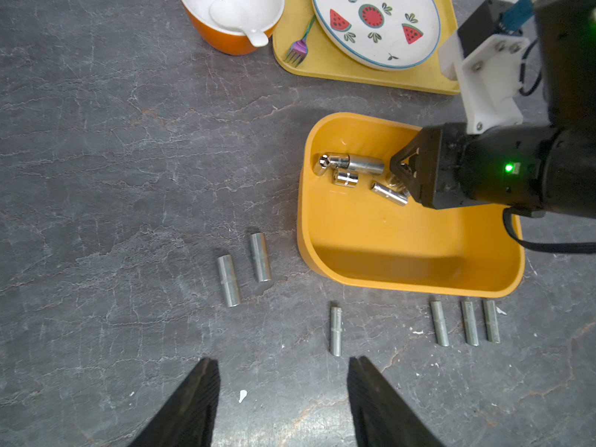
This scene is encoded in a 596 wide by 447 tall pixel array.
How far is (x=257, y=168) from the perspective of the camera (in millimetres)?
294

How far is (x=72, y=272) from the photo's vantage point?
0.221 meters

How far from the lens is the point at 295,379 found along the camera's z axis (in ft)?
0.823

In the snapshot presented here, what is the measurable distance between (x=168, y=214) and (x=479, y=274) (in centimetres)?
35.7

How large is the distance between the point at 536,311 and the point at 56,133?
0.607 m

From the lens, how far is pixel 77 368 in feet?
0.674

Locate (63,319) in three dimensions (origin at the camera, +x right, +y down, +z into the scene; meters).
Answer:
(-0.212, 0.081, 0.211)

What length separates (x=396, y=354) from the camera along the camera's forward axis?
285 millimetres

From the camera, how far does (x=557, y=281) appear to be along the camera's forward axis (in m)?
0.371

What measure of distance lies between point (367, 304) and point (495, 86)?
0.718 feet

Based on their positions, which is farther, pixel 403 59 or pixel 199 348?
pixel 403 59

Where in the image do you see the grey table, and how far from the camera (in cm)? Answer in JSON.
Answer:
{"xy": [83, 194], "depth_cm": 23.8}

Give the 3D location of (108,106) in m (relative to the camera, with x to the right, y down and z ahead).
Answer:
(-0.209, -0.121, 0.265)

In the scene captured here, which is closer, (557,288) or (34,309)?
(34,309)

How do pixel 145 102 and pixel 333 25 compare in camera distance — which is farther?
pixel 333 25

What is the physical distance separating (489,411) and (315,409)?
8.26 inches

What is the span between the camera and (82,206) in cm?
23.6

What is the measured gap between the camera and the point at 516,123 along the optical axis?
0.217 meters

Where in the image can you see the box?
(410,279)
